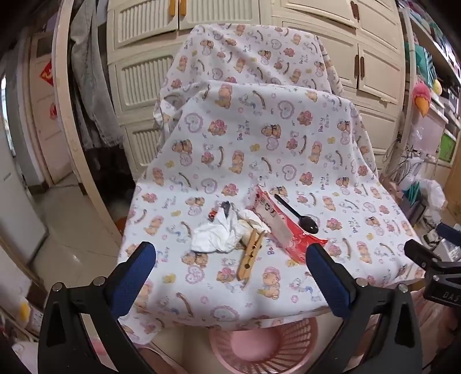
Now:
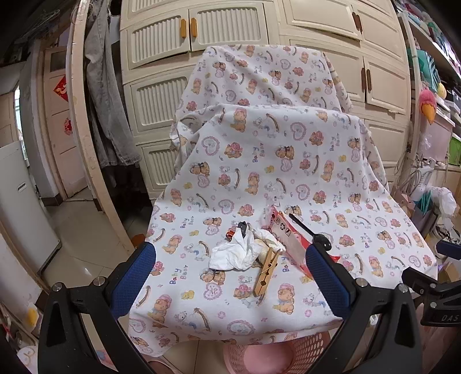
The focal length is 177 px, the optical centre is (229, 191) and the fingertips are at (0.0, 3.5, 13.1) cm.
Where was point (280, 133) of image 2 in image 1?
[267, 111]
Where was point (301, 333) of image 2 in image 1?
[288, 318]
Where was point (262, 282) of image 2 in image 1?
[246, 265]
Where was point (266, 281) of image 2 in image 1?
[250, 264]
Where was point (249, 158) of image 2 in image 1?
[233, 136]
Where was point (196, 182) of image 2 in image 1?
[178, 161]
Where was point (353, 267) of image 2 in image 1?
[340, 252]
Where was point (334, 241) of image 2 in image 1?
[321, 224]
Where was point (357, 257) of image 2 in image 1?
[345, 242]
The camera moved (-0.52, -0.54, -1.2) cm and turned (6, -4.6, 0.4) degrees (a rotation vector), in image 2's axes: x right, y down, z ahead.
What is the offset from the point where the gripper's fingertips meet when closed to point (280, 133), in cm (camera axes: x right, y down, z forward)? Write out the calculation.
Same point in image 1: (267, 111)
Lens distortion: small
Corrected for the turn = (267, 111) rotated by (-6, 4.6, -0.4) degrees = (280, 131)
Shift in y = 131 - 133 = -2 px, too small to triangulate
Depth by eye ≈ 30.5 cm
Right of the camera ≈ 9.4 cm
Down from the camera ≈ -10.8 cm
Offset = (right, down, depth) - fingertips = (9.4, -10.8, 30.5) - (0.0, 3.5, 13.1) = (9.4, -14.3, 17.4) cm
Would the fingertips close on that exact spot? no
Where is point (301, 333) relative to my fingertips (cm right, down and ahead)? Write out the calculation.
Same point in image 1: (288, 318)
Lens distortion: too large to triangulate
Depth by eye ≈ 16.4 cm
Right of the camera ≈ 9.6 cm
Down from the camera ≈ 18.7 cm
Offset = (right, down, depth) - fingertips = (9.6, 18.7, 16.4) - (0.0, 3.5, 13.1) = (9.6, 15.2, 3.3) cm
Would the fingertips close on that exact spot? no
